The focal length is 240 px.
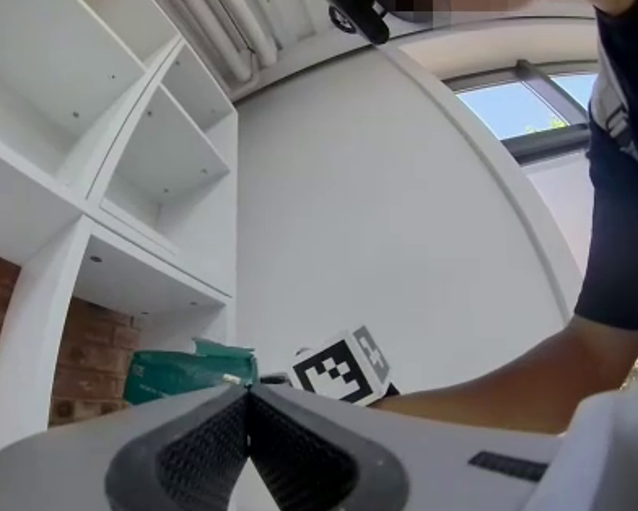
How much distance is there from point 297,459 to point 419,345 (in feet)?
2.225

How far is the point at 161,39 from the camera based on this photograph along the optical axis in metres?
0.464

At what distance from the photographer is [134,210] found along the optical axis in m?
0.505

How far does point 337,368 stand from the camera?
204 millimetres

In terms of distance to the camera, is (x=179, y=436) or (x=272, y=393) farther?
(x=272, y=393)

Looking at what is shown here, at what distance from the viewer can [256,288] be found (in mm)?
845

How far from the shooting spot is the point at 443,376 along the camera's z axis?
614 mm

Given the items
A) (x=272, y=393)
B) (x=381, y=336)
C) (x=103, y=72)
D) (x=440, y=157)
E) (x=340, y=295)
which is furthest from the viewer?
(x=440, y=157)

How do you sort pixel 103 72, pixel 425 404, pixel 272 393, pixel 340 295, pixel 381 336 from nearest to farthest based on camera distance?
1. pixel 272 393
2. pixel 425 404
3. pixel 103 72
4. pixel 381 336
5. pixel 340 295

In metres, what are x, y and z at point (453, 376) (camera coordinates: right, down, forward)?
(0.365, 0.308, 0.607)

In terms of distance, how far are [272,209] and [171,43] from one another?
0.687 meters

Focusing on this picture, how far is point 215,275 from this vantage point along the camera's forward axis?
0.388m

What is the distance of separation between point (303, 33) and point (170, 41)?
141.4 cm

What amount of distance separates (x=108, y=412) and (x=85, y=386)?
8.4 centimetres

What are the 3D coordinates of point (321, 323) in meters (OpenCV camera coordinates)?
(0.012, 0.206, 0.749)

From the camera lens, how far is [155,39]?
0.456 m

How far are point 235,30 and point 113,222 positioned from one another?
174.0 centimetres

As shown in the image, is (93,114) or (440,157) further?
(440,157)

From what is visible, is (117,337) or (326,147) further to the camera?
(326,147)

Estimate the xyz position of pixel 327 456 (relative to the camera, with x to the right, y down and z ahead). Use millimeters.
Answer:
(6, 58, 61)

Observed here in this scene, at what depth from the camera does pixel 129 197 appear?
496 mm

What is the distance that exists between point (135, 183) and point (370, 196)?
771 millimetres

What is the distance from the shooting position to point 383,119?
1072 millimetres
